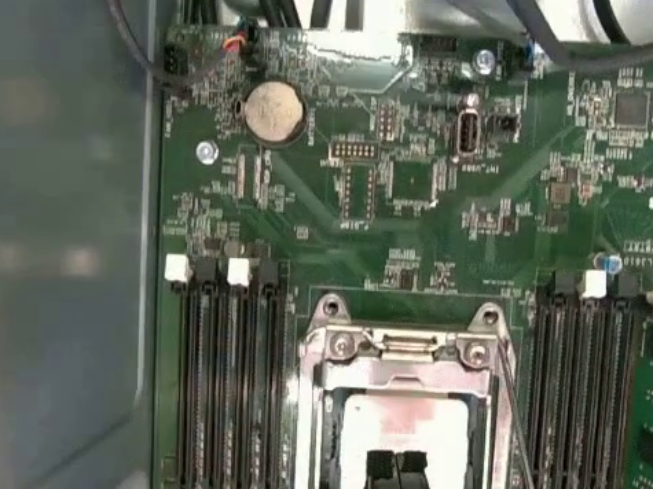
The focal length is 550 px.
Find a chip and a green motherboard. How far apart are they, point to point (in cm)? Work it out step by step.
Chip: at (633, 103), depth ≈ 18.7 cm
Green motherboard: at (425, 179), depth ≈ 19.0 cm
Gap in the image plane ≈ 7.6 cm
Depth gap = 19.0 - 18.7 = 0.3 cm
Total distance = √(gap in the image plane² + depth gap²) = √(7.6² + 0.3²) = 7.6 cm
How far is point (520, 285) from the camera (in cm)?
19.1
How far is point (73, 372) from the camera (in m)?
0.148
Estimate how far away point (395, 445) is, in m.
0.183
